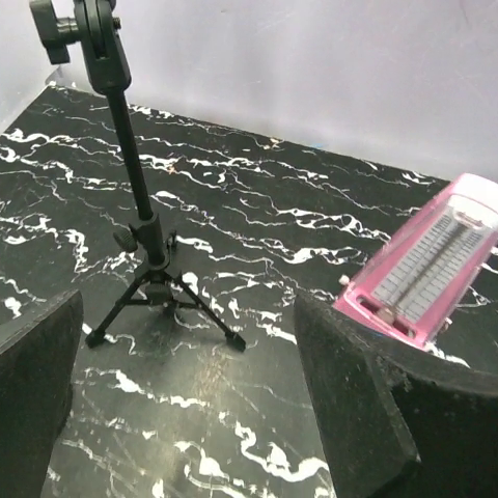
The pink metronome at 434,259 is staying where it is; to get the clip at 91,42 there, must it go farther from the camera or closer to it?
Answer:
farther
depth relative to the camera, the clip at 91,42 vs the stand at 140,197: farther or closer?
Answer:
closer
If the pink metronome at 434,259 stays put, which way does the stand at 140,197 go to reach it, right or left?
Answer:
right
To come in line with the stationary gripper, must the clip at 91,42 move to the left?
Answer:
nope
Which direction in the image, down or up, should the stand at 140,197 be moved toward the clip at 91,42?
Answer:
up
